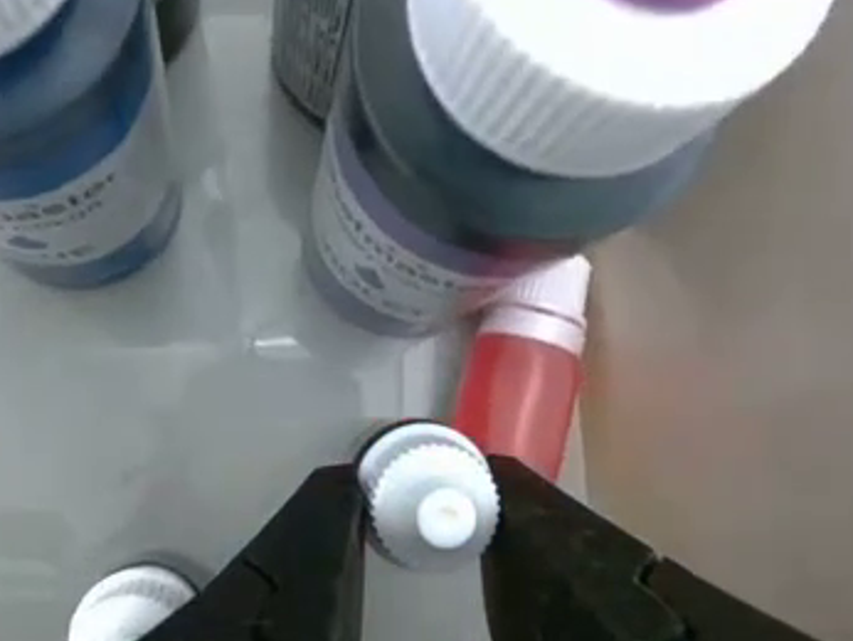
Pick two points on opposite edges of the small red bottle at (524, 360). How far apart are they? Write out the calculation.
Actual size ≈ 1.9 cm
Endpoints: (470, 349), (583, 372)
Size in pixels = √((583 − 470)² + (372 − 349)²) = 115 px
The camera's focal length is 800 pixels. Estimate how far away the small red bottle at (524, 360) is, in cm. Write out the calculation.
Depth = focal length × actual size ÷ size in pixels = 800 × 1.9 ÷ 115 = 13.2 cm
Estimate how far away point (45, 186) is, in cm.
8.0
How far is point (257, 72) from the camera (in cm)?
14.9
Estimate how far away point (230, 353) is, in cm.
14.3
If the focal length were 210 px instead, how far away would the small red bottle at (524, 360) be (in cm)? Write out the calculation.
Depth = focal length × actual size ÷ size in pixels = 210 × 1.9 ÷ 115 = 3.5 cm
